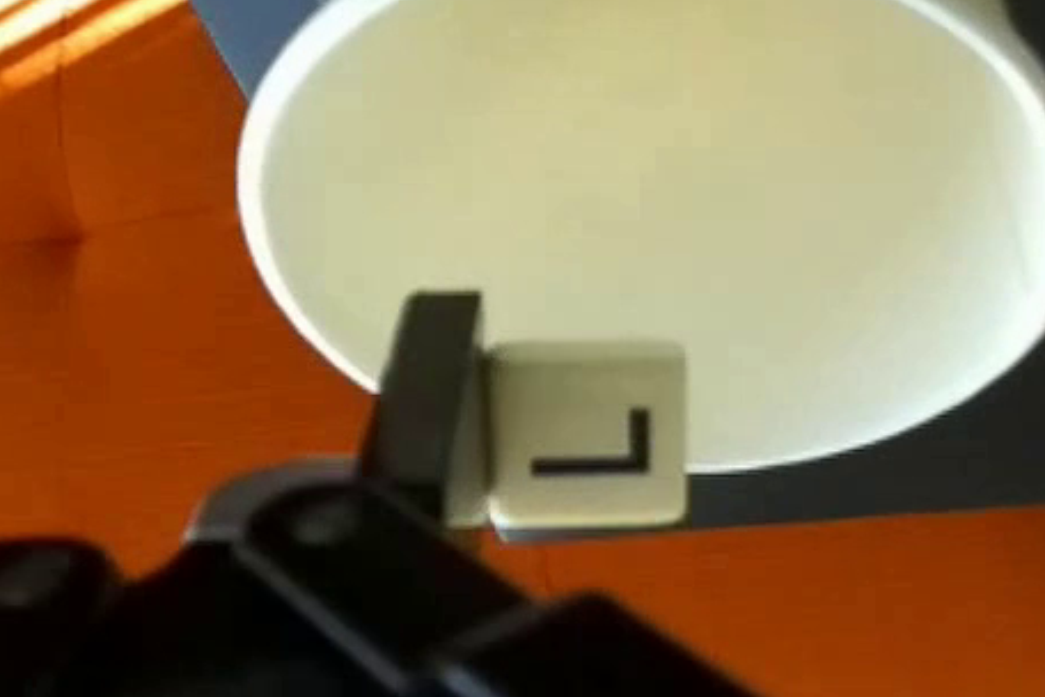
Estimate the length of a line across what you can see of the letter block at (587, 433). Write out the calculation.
Actual size ≈ 1.7 cm
Opposite edges: (587, 342), (587, 530)
Apparent size = 530 - 342 = 188 px
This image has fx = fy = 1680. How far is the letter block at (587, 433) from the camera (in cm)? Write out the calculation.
Distance = focal length · actual size / apparent size = 1680 · 1.7 / 188 = 15.2 cm
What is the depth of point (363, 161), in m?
0.186
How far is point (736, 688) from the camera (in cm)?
9.0
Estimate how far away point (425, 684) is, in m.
0.096
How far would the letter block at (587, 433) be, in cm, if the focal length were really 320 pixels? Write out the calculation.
Distance = focal length · actual size / apparent size = 320 · 1.7 / 188 = 2.9 cm
